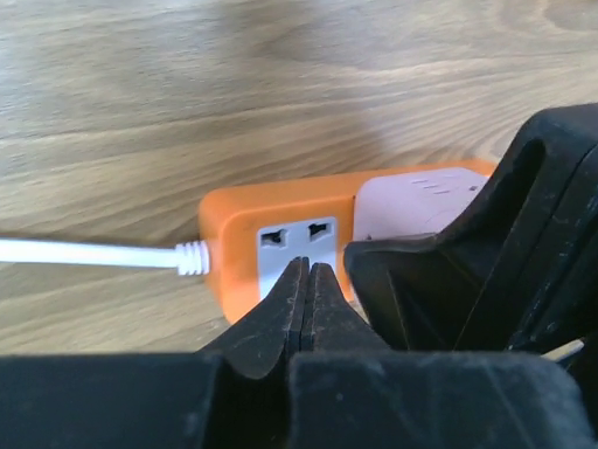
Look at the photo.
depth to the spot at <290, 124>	19.3 centimeters
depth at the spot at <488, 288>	8.1 centimeters
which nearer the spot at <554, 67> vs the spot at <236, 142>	the spot at <236, 142>
